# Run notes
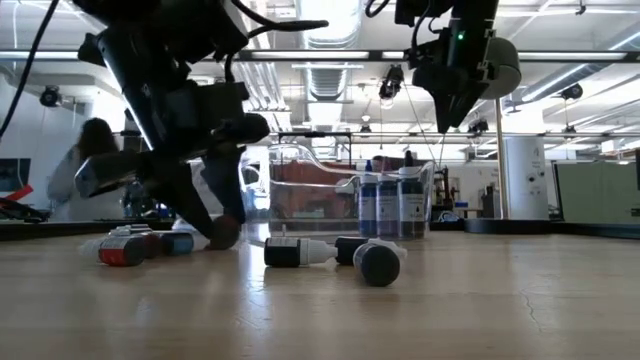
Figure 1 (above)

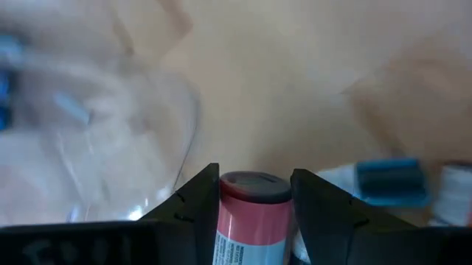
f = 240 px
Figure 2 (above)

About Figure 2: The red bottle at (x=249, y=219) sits 0.8 in from the gripper's fingertips.
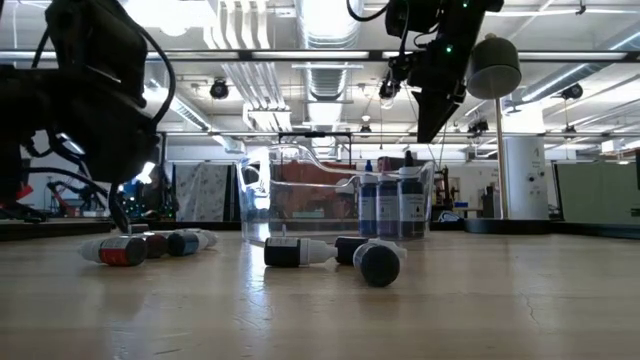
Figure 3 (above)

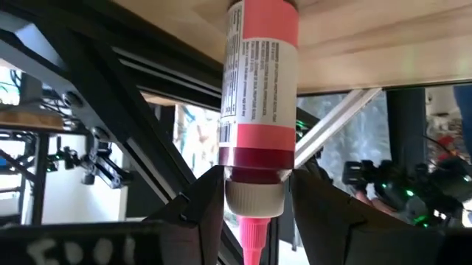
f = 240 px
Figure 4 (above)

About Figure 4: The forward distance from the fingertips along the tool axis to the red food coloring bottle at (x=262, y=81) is 0.3 in.
